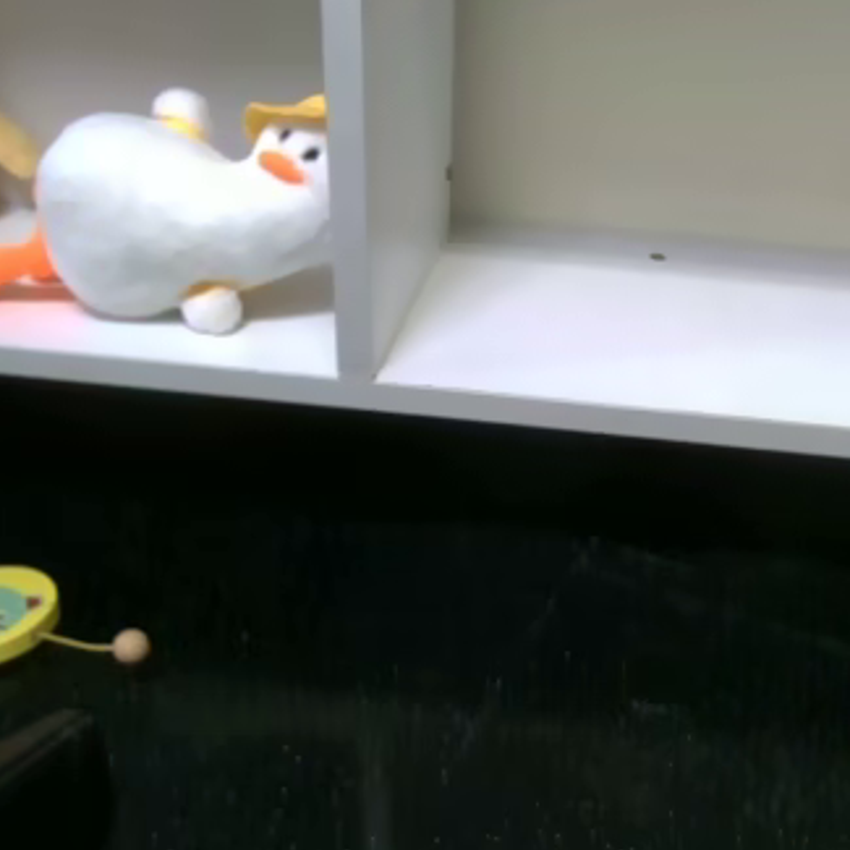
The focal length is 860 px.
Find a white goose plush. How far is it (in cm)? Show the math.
Pixel: (176, 226)
Opposite edges: (118, 316), (125, 115)
Size in the image = √((125 - 118)² + (316 - 115)²) = 201 px
Real size ≈ 7.6 cm
Distance from the camera = focal length · real size / size in the image = 860 · 7.6 / 201 = 32.5 cm
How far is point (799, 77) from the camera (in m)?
0.417
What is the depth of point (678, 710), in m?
0.307
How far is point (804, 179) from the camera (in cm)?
44.2
